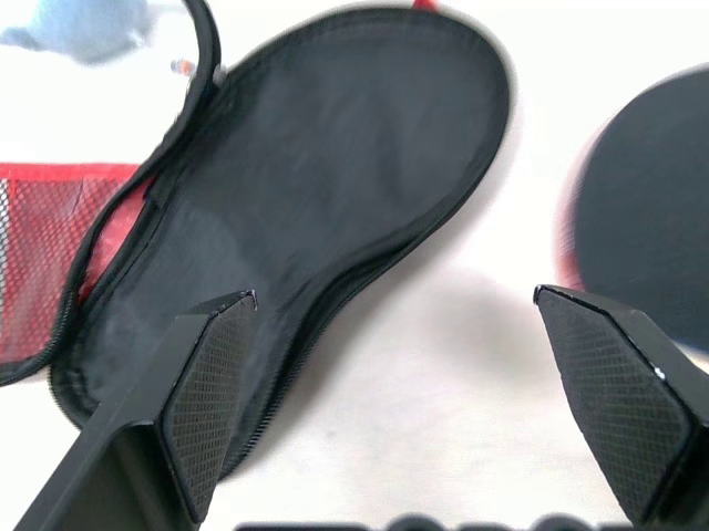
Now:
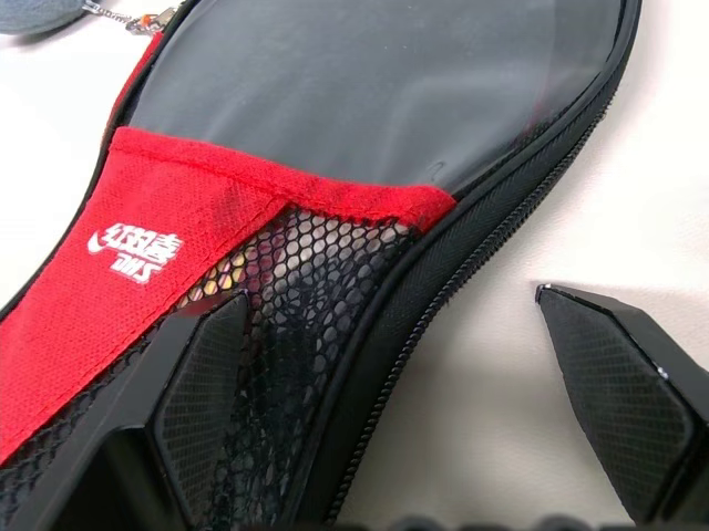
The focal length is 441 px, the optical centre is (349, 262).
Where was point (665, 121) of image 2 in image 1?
[522, 212]
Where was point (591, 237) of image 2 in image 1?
[467, 278]
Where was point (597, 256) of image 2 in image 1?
[469, 290]
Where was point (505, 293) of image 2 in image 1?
[413, 307]
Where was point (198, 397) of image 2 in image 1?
on the gripper
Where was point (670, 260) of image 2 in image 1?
[509, 297]
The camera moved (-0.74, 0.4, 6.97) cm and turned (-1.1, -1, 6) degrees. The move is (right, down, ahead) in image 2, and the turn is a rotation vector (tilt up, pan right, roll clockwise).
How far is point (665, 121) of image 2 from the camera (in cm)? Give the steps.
In image 1: (522, 212)
Lens distortion: small
With the camera's turn undone = (522, 212) rotated by (1.1, 1, -6) degrees = (525, 185)
Parallax in x = 525 - 665 = -140 px
Pixels from centre = 525 - 349 = 176 px
Depth = (focal length × move right - pixels from centre × move ahead) / parallax = (441 × (-0.74) - 176 × 6.97) / (-140) = (-326.34 - 1226.72) / (-140) = -1553.06 / (-140) = 11.1 cm
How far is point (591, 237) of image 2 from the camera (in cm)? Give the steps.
In image 1: (467, 278)
Lens distortion: small
With the camera's turn undone = (467, 278) rotated by (1.1, 1, -6) degrees = (476, 257)
Parallax in x = 476 - 591 = -115 px
Pixels from centre = 476 - 349 = 127 px
Depth = (focal length × move right - pixels from centre × move ahead) / parallax = (441 × (-0.74) - 127 × 6.97) / (-115) = (-326.34 - 885.19) / (-115) = -1211.53 / (-115) = 10.5 cm
